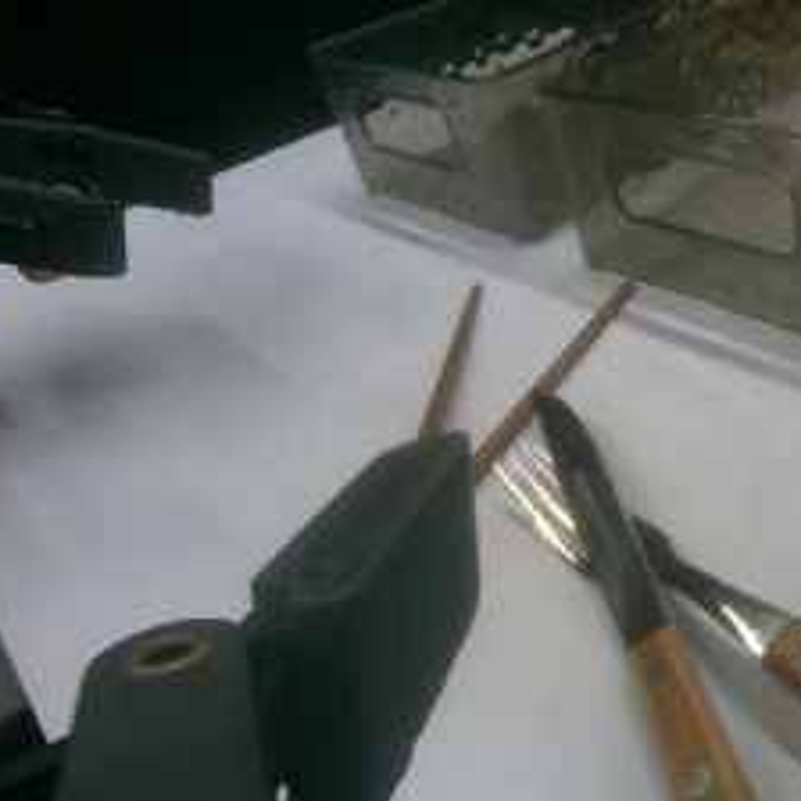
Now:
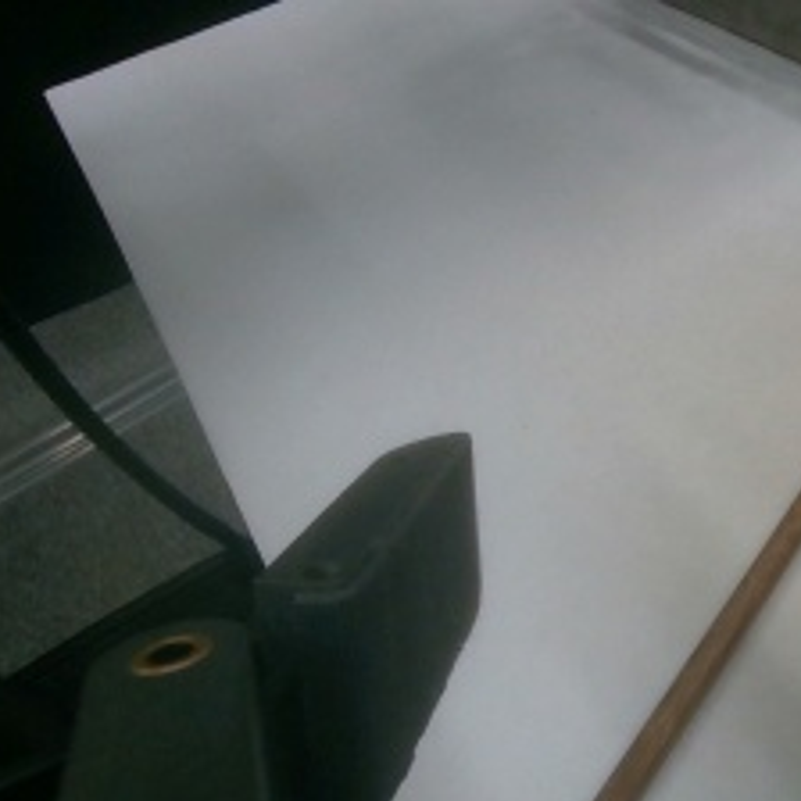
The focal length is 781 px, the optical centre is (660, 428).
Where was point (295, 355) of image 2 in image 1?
[51, 479]
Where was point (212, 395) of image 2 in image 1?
out of view
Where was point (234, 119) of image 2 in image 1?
[28, 315]
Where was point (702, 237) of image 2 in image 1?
[397, 355]
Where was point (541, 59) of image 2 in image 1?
[297, 247]
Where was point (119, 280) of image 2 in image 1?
out of view
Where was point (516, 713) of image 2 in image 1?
hidden
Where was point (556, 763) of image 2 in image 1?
hidden
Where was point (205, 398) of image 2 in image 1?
out of view
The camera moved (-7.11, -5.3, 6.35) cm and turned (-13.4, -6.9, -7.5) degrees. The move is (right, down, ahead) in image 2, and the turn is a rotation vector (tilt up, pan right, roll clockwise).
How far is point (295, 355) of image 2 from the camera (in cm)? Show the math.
Match in image 1: (51, 479)
Lens distortion: small
Corrected for the turn = (51, 479) rotated by (13.4, 6.9, 7.5) degrees = (188, 229)
Disparity in y = 229 − 355 = -126 px
Pixels from centre = 229 − 428 = -199 px
Depth = (focal length × move down − pixels from centre × move ahead) / disparity = (781 × (-5.3) − (-199) × 6.35) / (-126) = (-4139.3 − (-1263.65)) / (-126) = -2875.65 / (-126) = 22.8 cm
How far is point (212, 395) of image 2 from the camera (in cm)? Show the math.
Match in image 1: out of view, so can't triangulate
Depth by eye ≈ 22.5 cm
